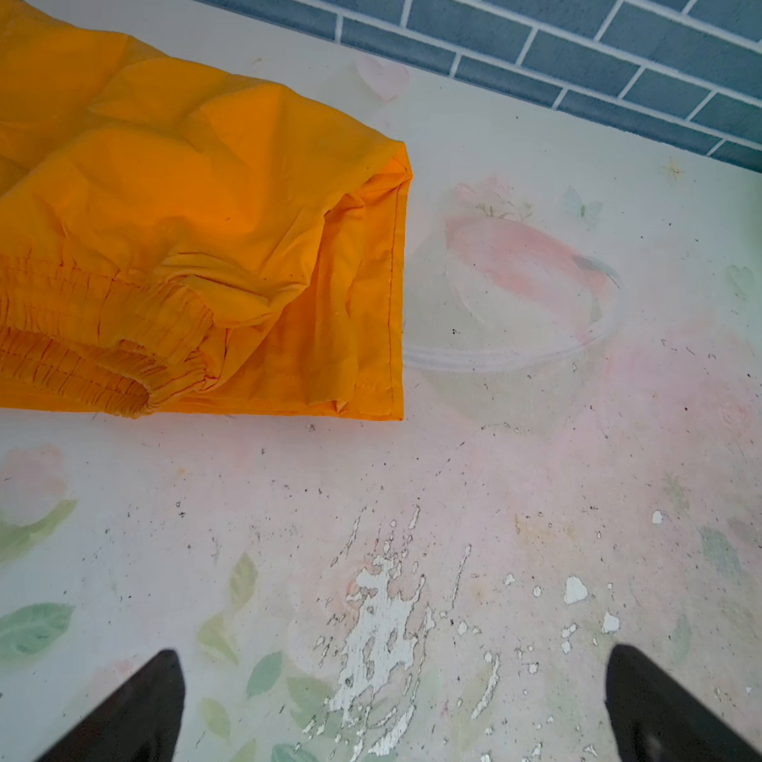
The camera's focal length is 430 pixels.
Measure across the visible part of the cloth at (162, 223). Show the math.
Actual size ~ 26.5 cm
Endpoints: (101, 410), (213, 68)
Size in the image = sqrt((213 - 101)**2 + (410 - 68)**2) = 360 px
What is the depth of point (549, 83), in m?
0.46
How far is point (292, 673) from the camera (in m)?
0.27
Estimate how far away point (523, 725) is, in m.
0.30
